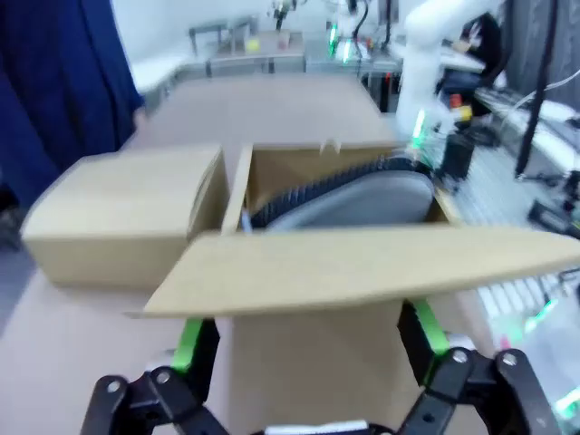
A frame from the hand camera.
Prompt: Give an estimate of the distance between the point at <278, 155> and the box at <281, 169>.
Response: Approximately 25 millimetres.

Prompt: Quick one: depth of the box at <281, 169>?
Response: Approximately 474 millimetres.

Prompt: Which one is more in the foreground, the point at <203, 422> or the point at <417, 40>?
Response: The point at <203, 422>.

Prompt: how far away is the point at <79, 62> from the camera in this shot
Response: Approximately 515 millimetres.

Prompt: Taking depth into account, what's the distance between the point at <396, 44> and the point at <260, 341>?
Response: Approximately 2550 millimetres.

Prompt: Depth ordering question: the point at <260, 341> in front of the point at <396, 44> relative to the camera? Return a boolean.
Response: True

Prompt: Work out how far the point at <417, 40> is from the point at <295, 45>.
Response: Approximately 1266 millimetres.

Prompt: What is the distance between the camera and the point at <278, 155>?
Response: Approximately 458 millimetres.

